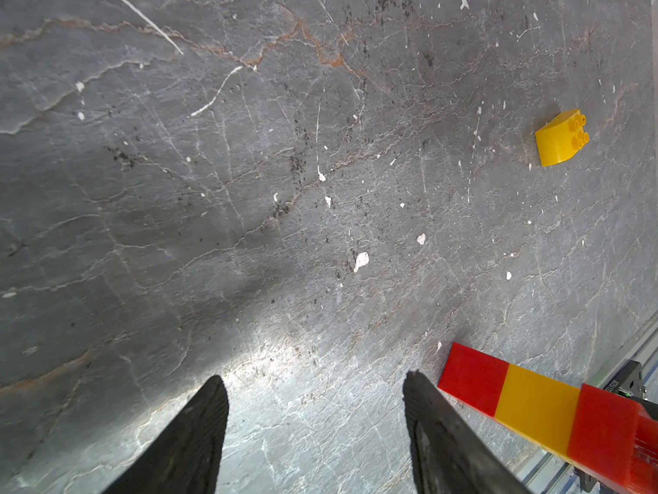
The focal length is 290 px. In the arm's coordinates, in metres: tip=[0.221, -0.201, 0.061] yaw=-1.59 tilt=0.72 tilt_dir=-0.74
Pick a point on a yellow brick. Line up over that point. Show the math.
Yellow brick: pixel (537, 402)
Spot straight below the gripper: (265, 351)
Error right in the image ≈ 0.133 m
Error up in the image ≈ -0.032 m
Image right, in the arm's axes = (cos(yaw), sin(yaw)) = (cos(-1.59), sin(-1.59)) = (-0.019, -1.000)
Image up, in the arm's axes = (-sin(yaw), cos(yaw)) = (1.000, -0.019)
Move = error right × image right + error up × image up = 0.133 × (-0.019, -1.000) + (-0.032) × (1.000, -0.019) = (-0.035, -0.132) m
Goal = tip + move = (0.221, -0.201) + (-0.035, -0.132) = (0.186, -0.333) m
Distance to move = √((-0.035)² + (-0.132)²) = 0.137 m
Lined up before moving (within 0.02 m)? 0.137 ≥ 0.02, so no
